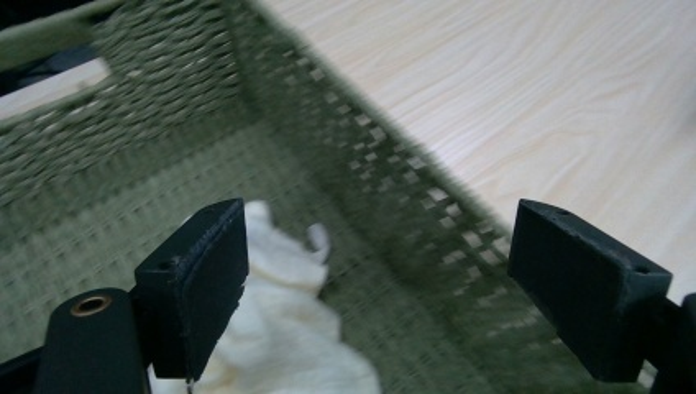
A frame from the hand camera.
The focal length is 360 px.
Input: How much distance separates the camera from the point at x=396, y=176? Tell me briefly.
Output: Depth: 18.0 centimetres.
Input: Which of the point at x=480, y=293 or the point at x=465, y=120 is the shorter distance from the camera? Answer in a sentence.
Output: The closer one is the point at x=480, y=293.
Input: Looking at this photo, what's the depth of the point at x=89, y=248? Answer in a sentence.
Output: The camera is 25.2 centimetres from the point at x=89, y=248.
